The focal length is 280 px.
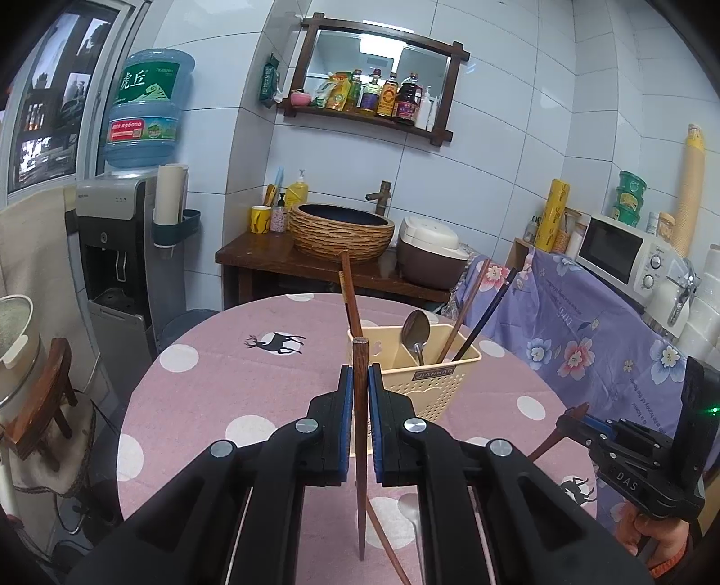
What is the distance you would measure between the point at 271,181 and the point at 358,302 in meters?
0.811

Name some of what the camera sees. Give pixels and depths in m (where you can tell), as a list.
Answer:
- brown wooden chopstick [360, 450]
- pink dotted round table [216, 383]: 0.356 m
- wooden sink counter [315, 257]: 0.909 m
- cream perforated utensil holder [428, 383]: 0.270 m
- water dispenser [122, 252]

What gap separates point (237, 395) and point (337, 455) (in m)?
0.343

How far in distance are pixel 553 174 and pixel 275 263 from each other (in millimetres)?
1450

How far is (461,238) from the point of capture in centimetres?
128.0

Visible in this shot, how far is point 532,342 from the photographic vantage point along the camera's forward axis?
3.145 feet

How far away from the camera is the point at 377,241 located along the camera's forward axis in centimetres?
89.3

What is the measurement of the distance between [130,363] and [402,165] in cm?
137.5

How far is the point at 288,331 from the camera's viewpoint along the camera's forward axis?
0.517 m

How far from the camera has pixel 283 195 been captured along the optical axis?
3.448ft

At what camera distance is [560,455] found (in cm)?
32.6

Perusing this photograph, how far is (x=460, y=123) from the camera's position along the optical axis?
101.8 cm

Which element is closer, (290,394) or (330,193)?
(290,394)

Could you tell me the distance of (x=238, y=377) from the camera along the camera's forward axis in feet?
1.249

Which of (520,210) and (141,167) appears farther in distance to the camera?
(520,210)

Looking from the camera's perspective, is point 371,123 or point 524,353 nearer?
point 524,353

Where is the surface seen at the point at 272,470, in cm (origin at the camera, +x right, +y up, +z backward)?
(-2.1, -4.0, -5.5)

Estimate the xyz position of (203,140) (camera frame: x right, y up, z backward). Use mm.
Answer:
(-517, 531, -681)
